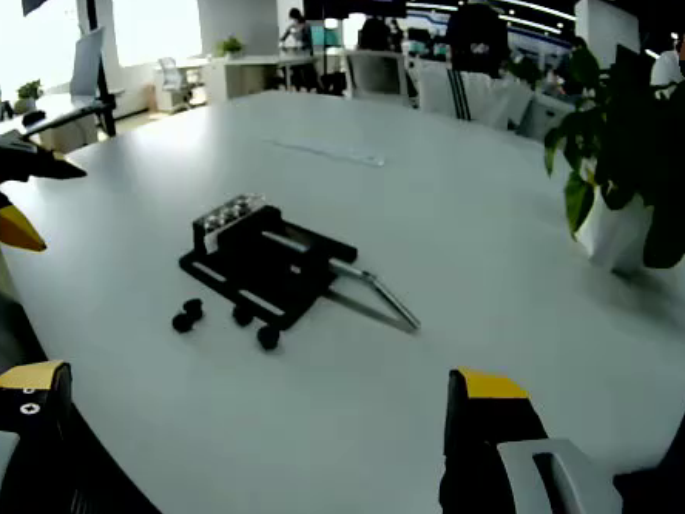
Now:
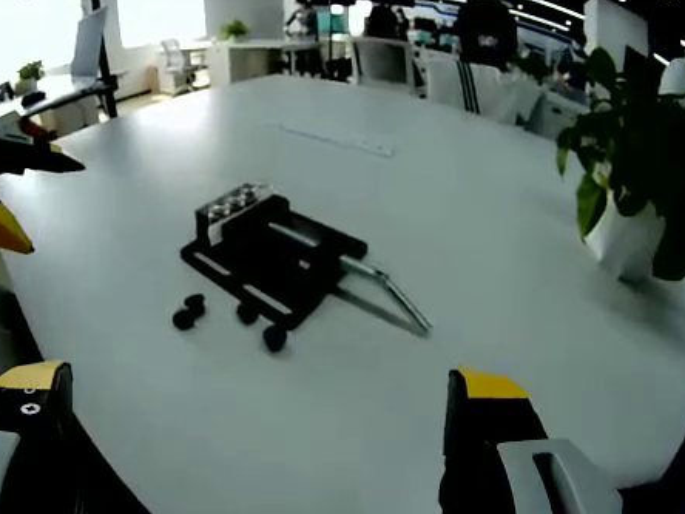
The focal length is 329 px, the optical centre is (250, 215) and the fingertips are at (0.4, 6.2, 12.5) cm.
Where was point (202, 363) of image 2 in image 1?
[201, 365]
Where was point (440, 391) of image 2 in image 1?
[439, 390]
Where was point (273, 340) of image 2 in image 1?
[267, 340]
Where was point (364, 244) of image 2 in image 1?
[354, 249]
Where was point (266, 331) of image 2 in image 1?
[260, 331]
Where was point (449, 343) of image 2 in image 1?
[437, 338]
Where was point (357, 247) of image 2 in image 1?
[347, 252]
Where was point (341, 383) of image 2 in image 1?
[333, 379]
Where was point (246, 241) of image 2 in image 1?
[240, 249]
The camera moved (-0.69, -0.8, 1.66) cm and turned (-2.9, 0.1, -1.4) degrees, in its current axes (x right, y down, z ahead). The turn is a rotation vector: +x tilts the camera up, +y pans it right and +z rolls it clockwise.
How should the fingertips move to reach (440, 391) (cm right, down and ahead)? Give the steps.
Match in image 1: (439, 390)
Lens distortion: too large to triangulate
Estimated depth ≈ 19.3 cm
Right of the camera ≈ 14.4 cm
Down from the camera ≈ 13.3 cm
From the fingertips = (right, down, depth) − fingertips = (14.4, 13.3, 19.3) − (0.4, 6.2, 12.5) = (14.0, 7.1, 6.8) cm
Would closing now pinch that exact spot? no
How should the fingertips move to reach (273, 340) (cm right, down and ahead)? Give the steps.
Match in image 1: (267, 340)
Lens distortion: small
With the camera's turn undone = (267, 340) rotated by (2.9, -0.1, 1.4) degrees = (263, 322)
Parallax in y = 322 − 340 = -18 px
Pixels from centre = 322 − 215 = 107 px
Depth = (focal length × move down − pixels from centre × move ahead) ÷ parallax = (329 × (-0.8) − 107 × 1.66) ÷ (-18) = (-263.2 − 177.62) ÷ (-18) = -440.82 ÷ (-18) = 24.5 cm
Right of the camera ≈ 1.8 cm
Down from the camera ≈ 9.8 cm
From the fingertips = (right, down, depth) − fingertips = (1.8, 9.8, 24.5) − (0.4, 6.2, 12.5) = (1.4, 3.6, 12.0) cm
Would closing now pinch that exact spot? no
